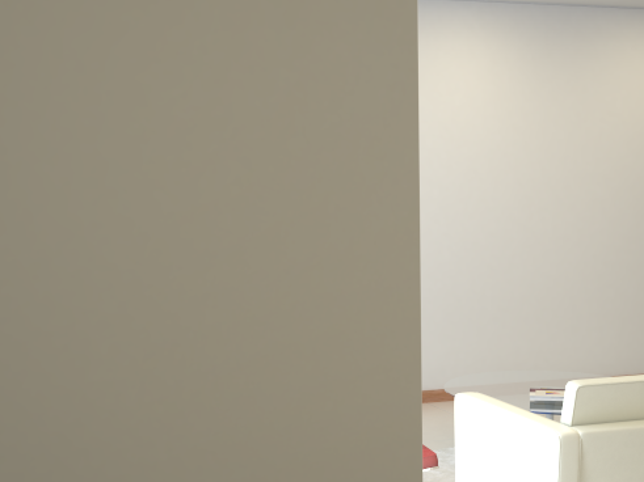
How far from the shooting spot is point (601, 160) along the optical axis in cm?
964

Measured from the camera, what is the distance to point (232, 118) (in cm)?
263

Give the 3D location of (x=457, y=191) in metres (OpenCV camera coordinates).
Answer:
(1.08, -0.39, 9.23)

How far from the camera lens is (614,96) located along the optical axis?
966 cm

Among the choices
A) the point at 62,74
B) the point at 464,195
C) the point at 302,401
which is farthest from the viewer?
the point at 464,195

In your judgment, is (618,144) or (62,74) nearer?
(62,74)

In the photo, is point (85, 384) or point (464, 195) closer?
point (85, 384)

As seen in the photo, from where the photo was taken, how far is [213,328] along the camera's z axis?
8.65 ft

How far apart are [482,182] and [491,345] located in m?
1.30

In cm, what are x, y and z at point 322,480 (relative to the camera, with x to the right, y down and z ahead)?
(0, 55, 274)

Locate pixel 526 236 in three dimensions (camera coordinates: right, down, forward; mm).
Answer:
(1664, -40, 9448)

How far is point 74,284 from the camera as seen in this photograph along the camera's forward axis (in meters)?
2.53

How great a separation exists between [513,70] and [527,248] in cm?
145

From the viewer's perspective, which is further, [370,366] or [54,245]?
[370,366]

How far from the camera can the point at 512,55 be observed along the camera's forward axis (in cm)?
933

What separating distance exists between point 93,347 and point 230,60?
70cm

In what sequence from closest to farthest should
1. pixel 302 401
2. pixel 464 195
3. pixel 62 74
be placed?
1. pixel 62 74
2. pixel 302 401
3. pixel 464 195

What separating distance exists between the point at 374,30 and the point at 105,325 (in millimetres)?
922

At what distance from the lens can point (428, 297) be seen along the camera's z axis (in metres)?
9.19

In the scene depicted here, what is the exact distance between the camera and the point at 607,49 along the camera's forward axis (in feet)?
31.5

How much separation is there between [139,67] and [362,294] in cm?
74

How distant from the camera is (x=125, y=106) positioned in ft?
8.36

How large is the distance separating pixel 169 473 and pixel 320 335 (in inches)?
17.9
